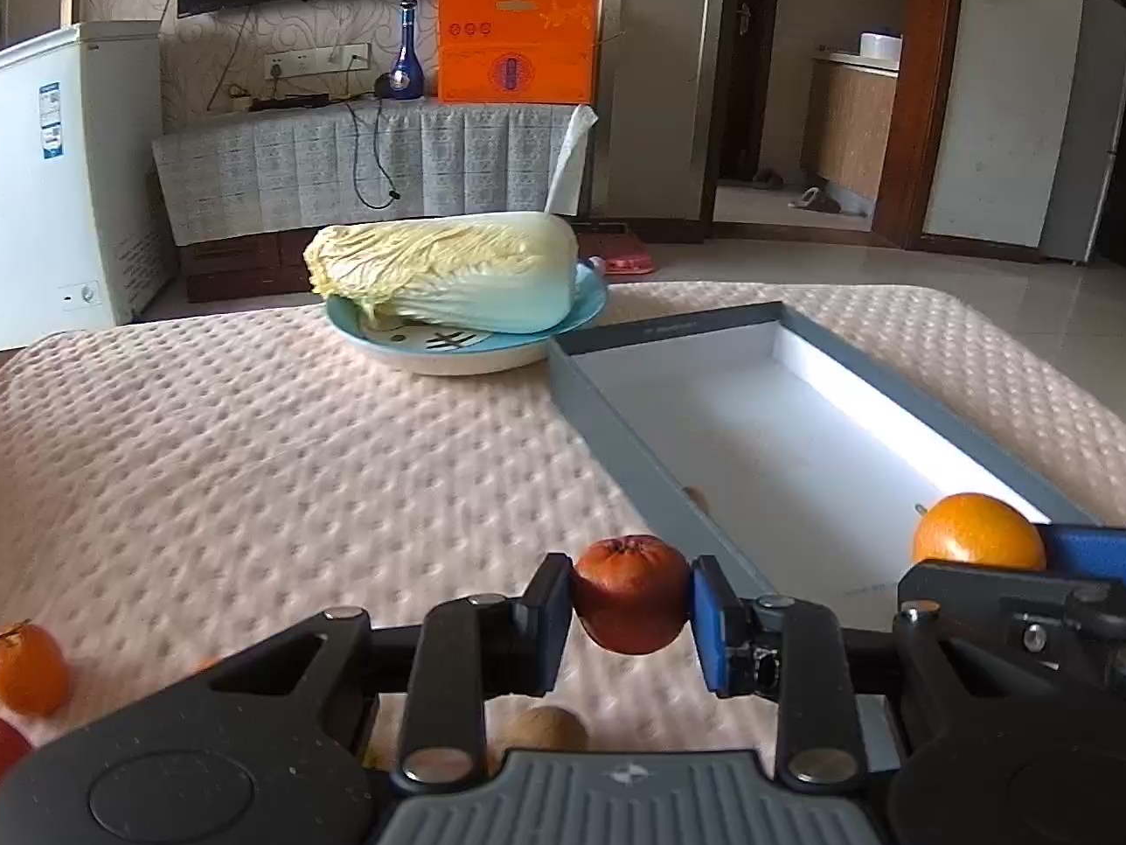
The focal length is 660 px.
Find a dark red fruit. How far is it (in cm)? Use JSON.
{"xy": [632, 607], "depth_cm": 14.0}
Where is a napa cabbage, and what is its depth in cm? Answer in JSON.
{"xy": [442, 273], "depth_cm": 41.6}
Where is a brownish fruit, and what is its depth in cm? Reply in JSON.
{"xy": [547, 729], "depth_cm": 18.8}
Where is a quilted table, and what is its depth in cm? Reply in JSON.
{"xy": [241, 430], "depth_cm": 34.2}
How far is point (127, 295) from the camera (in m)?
1.38
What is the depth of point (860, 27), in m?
3.08
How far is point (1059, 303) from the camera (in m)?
2.37
